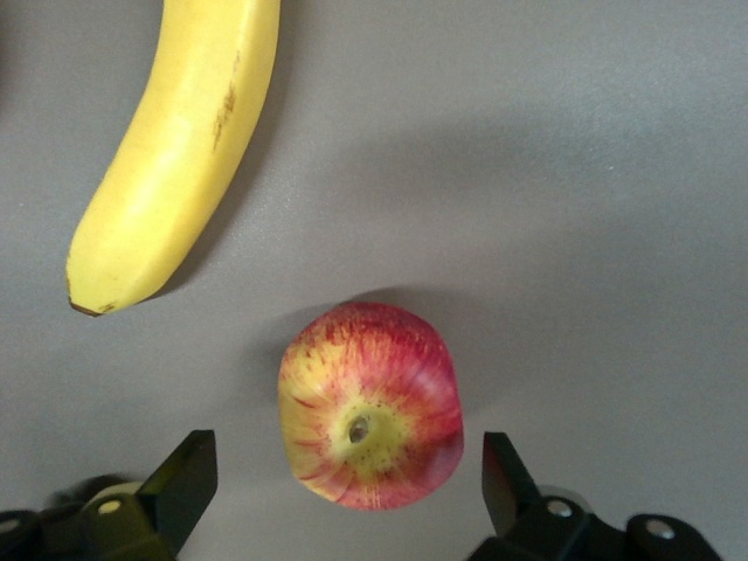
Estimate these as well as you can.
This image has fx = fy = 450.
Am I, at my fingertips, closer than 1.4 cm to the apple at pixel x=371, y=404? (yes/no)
No
